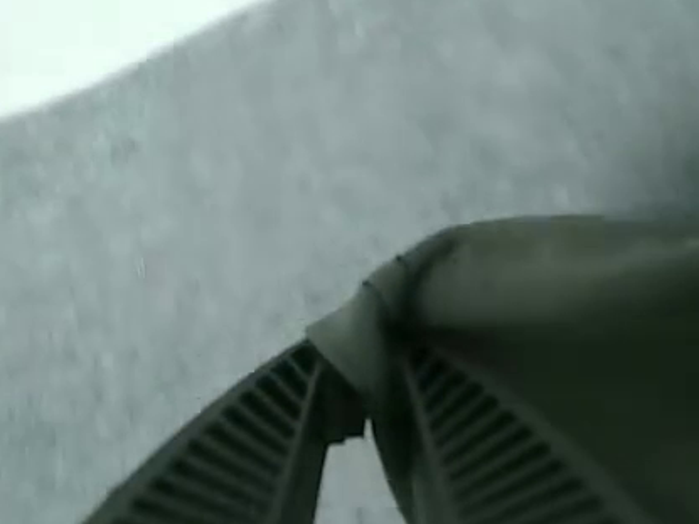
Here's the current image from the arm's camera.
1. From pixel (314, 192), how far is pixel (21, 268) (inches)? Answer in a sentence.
Measured in 3D, the distance from pixel (314, 192) to pixel (21, 268) is 8.0 inches.
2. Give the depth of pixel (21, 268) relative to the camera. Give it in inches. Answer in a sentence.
Along the camera's viewing axis, pixel (21, 268) is 18.9 inches out.
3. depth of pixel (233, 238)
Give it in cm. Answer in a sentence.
The estimated depth of pixel (233, 238) from the camera is 41.0 centimeters.
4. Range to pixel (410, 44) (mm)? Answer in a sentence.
From the lens, pixel (410, 44) is about 389 millimeters away.
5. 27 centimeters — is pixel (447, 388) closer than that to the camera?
Yes
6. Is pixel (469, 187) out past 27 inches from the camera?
No
